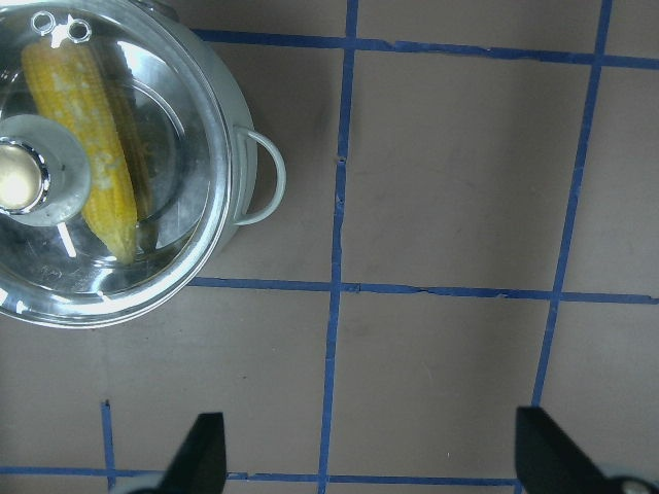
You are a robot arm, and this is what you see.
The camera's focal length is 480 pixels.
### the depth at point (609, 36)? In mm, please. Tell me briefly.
The camera sees point (609, 36) at a depth of 445 millimeters.

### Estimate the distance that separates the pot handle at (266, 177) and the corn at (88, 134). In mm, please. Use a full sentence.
Measured point to point, the pot handle at (266, 177) and the corn at (88, 134) are 160 millimeters apart.

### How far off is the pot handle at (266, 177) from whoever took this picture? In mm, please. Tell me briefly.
The depth of the pot handle at (266, 177) is 467 millimeters.

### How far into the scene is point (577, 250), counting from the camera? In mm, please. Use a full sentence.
Relative to the camera, point (577, 250) sits at a depth of 499 millimeters.

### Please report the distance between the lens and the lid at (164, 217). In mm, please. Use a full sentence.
The lid at (164, 217) has a depth from the camera of 419 millimeters.

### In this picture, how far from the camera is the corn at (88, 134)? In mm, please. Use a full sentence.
In camera coordinates, the corn at (88, 134) has a depth of 364 millimeters.

